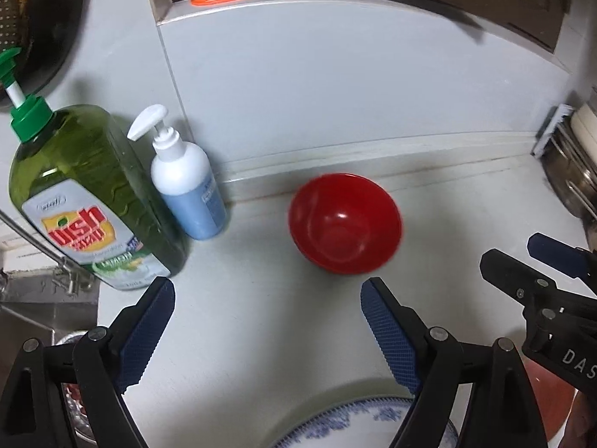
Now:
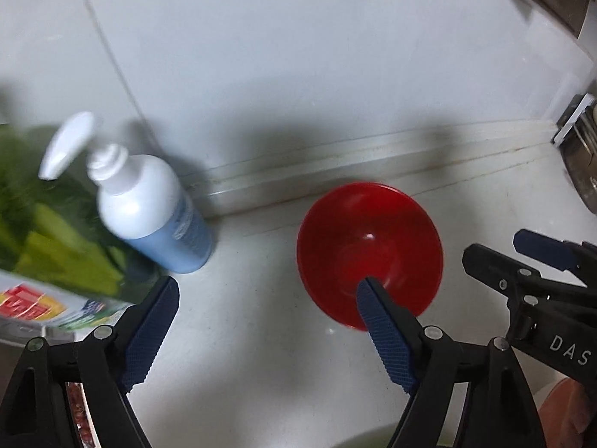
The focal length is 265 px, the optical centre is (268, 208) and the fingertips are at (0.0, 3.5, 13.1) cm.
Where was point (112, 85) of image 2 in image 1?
[169, 92]
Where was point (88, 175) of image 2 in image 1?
[152, 144]
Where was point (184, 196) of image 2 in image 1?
[211, 174]
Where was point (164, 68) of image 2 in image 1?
[206, 85]
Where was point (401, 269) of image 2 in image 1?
[370, 241]
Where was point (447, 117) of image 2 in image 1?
[428, 127]
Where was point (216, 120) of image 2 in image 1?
[238, 124]
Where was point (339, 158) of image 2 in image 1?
[332, 158]
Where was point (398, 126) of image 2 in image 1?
[385, 134]
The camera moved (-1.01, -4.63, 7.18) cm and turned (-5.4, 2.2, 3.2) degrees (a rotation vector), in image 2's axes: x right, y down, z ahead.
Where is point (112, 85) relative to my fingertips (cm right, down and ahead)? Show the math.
Match in image 1: (169, 92)
Lens distortion: too large to triangulate
Depth ≈ 13.0 cm
Right of the camera ≈ -9.6 cm
Down from the camera ≈ -7.6 cm
Offset = (right, down, depth) - fingertips = (-9.6, -7.6, 13.0) - (0.0, 3.5, 13.1) = (-9.6, -11.1, -0.1) cm
Between the fingers? no
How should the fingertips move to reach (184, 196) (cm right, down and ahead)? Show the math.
Match in image 1: (211, 174)
Lens distortion: small
Corrected for the turn = (211, 174) rotated by (5.4, -2.2, -3.2) degrees = (197, 151)
Shift in y = 151 - 196 = -45 px
Pixels from centre = 151 - 208 = -57 px
Depth = (focal length · move down - pixels from centre · move ahead) / shift = (265 · (-4.63) - (-57) · 7.18) / (-45) = (-1226.95 - (-409.26)) / (-45) = -817.69 / (-45) = 18.2 cm
Right of the camera ≈ -6.0 cm
Down from the camera ≈ -0.9 cm
Offset = (right, down, depth) - fingertips = (-6.0, -0.9, 18.2) - (0.0, 3.5, 13.1) = (-6.0, -4.4, 5.1) cm
Between the fingers? no
